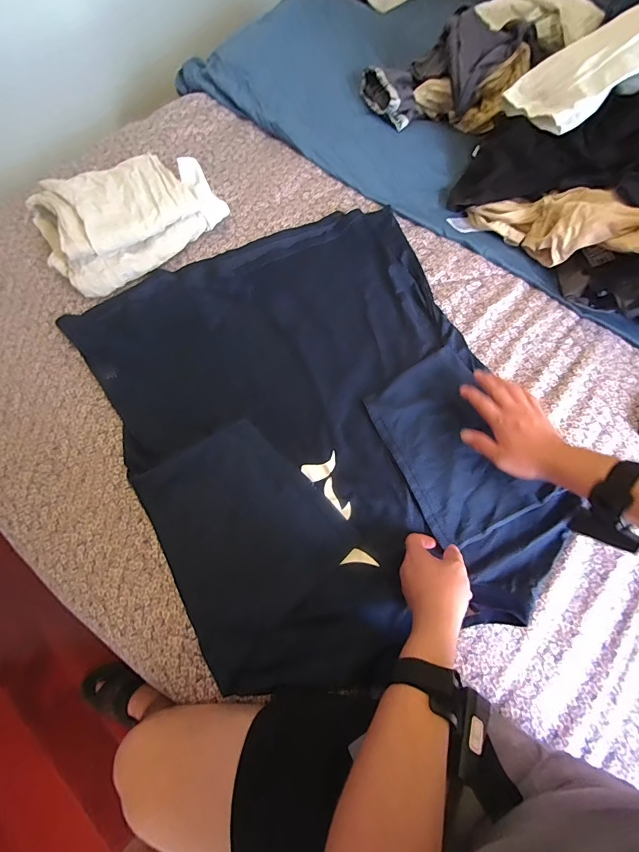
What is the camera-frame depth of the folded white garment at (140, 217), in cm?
64.6
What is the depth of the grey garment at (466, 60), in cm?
72.3
